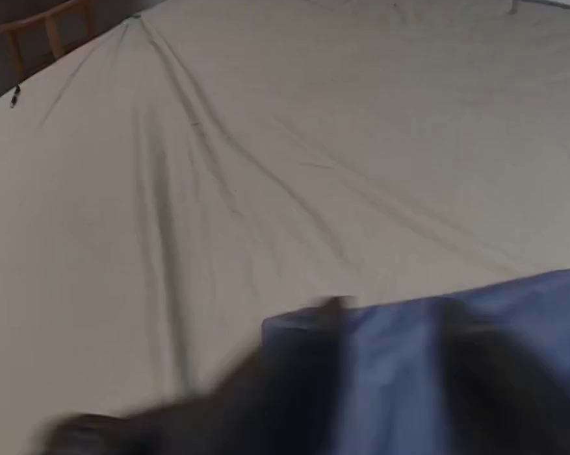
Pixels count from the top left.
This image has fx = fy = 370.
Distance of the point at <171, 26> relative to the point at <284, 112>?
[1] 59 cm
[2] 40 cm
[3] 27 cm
1
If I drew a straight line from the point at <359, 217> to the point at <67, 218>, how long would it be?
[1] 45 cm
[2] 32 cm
2
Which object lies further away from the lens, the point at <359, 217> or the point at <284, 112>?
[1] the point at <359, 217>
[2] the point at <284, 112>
2
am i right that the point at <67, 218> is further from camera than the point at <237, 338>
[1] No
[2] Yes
2
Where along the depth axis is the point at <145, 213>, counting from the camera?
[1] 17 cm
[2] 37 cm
2
